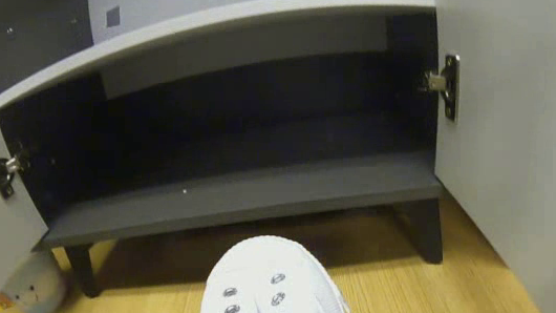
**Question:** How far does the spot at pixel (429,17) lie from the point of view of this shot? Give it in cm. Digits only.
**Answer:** 28.7

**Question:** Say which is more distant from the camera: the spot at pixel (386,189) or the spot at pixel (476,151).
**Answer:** spot at pixel (386,189)

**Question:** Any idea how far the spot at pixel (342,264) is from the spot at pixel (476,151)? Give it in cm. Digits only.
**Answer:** 21.3

